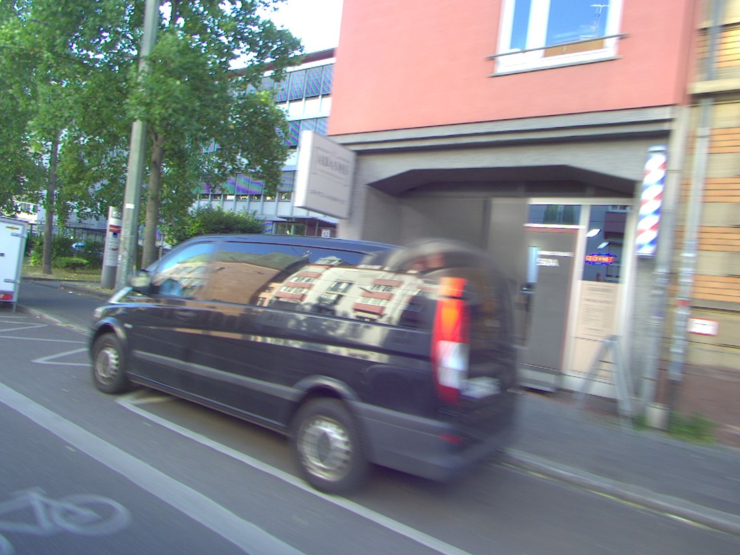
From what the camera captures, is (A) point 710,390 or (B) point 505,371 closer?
(B) point 505,371

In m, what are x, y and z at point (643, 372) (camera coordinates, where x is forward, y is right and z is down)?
(6.27, 3.81, 1.28)

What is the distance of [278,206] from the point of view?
1250 inches

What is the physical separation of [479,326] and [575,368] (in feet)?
17.2

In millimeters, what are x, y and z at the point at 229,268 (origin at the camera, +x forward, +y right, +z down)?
(4309, -1318, -83)

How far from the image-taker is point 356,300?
347 centimetres

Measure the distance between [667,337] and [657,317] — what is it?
0.28 meters

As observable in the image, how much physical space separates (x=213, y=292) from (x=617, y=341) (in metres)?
5.28

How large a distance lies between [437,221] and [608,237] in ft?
29.0

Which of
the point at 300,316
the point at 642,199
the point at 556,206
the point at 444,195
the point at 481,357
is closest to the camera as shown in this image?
the point at 481,357

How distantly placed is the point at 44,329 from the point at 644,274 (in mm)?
10551

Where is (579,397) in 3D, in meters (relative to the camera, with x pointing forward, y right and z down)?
(7.30, 3.39, 1.87)

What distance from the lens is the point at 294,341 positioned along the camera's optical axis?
347 centimetres

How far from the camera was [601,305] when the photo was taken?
7.38 metres

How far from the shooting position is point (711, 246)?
19.1 ft

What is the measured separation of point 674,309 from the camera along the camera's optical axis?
598cm

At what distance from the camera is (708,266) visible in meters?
5.82

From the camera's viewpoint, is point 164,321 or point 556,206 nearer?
point 164,321

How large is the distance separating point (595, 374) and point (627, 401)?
0.52m

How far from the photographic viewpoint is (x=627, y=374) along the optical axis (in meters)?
6.35

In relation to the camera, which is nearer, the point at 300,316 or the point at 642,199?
the point at 300,316

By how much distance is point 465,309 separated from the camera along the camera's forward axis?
2959 millimetres

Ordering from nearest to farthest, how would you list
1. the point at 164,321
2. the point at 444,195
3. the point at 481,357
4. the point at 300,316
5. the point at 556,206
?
the point at 481,357, the point at 300,316, the point at 164,321, the point at 556,206, the point at 444,195
